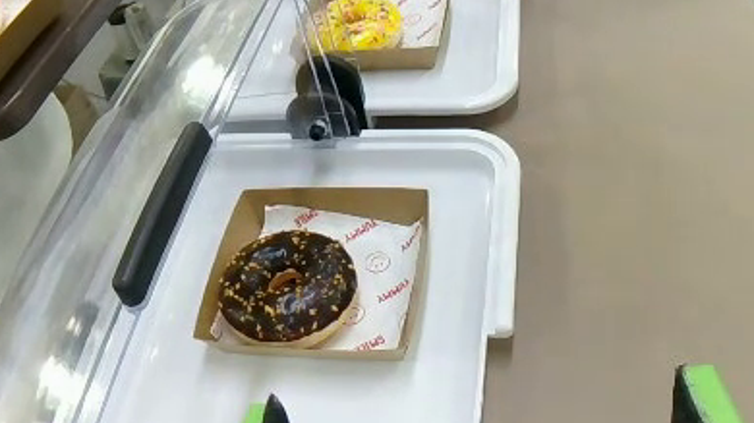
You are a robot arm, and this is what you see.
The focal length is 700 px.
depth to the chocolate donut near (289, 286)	17.7 inches
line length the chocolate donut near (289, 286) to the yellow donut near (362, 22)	11.9 inches
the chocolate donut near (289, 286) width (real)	3.5 inches
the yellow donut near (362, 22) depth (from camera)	25.6 inches
